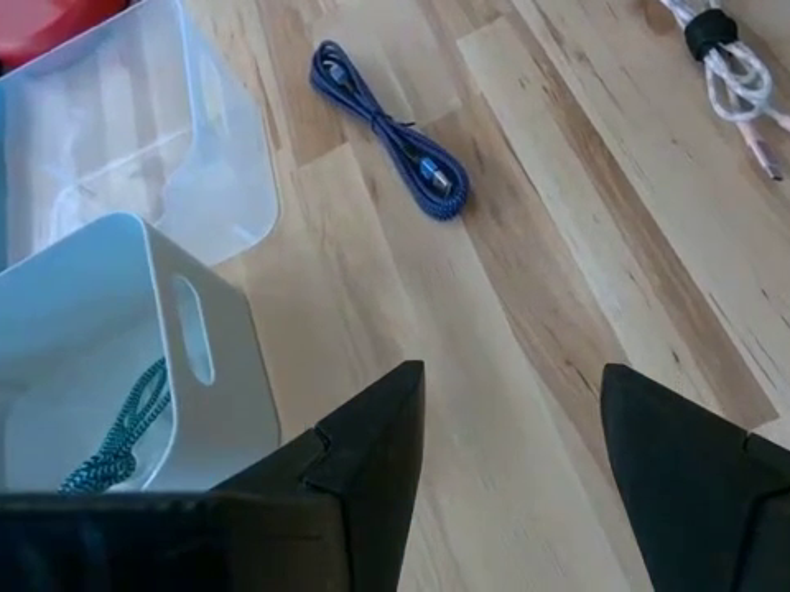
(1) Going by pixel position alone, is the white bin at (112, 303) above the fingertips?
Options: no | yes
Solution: yes
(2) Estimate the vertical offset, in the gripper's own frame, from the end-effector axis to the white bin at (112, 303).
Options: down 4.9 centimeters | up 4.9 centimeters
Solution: down 4.9 centimeters
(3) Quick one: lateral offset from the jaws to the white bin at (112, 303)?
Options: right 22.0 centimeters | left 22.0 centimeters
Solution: left 22.0 centimeters
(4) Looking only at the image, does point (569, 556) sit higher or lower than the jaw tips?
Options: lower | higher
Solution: lower
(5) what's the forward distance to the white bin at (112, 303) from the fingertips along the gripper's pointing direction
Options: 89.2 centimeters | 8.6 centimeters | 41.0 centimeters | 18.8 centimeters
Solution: 18.8 centimeters
